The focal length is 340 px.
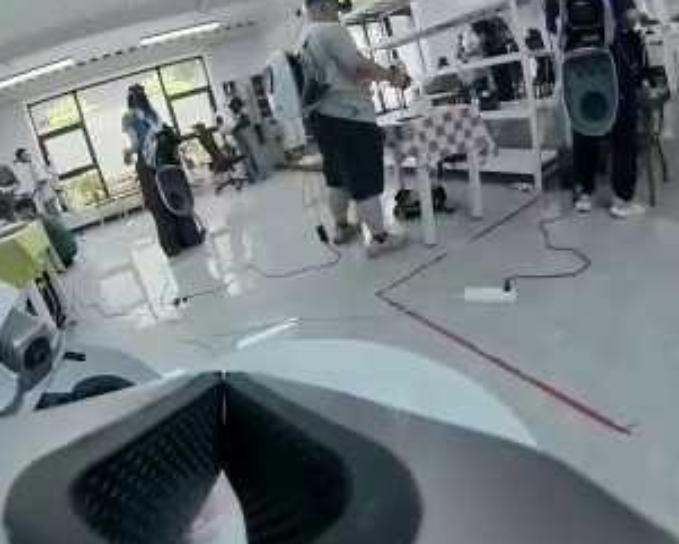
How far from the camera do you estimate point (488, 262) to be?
187.1 cm

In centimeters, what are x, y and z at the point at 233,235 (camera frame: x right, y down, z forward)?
(-96.3, -31.6, 303.1)

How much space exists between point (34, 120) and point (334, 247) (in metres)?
4.450

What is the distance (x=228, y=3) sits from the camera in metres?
3.294

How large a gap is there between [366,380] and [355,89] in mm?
1692

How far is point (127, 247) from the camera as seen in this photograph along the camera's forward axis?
10.600 ft

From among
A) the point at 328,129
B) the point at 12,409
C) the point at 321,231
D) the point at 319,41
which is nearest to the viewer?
the point at 12,409

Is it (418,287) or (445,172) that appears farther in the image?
(445,172)

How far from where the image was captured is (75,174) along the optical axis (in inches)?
143.06

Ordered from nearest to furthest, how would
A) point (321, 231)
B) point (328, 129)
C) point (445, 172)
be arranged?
point (328, 129), point (321, 231), point (445, 172)

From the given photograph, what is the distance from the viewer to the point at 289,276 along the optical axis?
215.4 cm

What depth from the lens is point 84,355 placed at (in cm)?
16.9

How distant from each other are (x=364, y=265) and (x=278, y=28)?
436.8cm

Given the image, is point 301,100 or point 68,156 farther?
point 68,156

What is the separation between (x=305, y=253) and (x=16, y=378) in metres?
2.309

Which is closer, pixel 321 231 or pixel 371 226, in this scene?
pixel 371 226

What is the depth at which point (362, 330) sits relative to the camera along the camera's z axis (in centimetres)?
158.6

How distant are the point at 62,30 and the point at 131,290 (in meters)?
3.233

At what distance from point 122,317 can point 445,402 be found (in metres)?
2.176

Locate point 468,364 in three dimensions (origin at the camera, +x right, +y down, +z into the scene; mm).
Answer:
(477, 342, 1310)

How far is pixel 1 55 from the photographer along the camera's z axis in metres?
2.048

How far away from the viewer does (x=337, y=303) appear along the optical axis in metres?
1.810

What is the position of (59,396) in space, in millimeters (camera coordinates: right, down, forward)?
(-143, 76, 143)
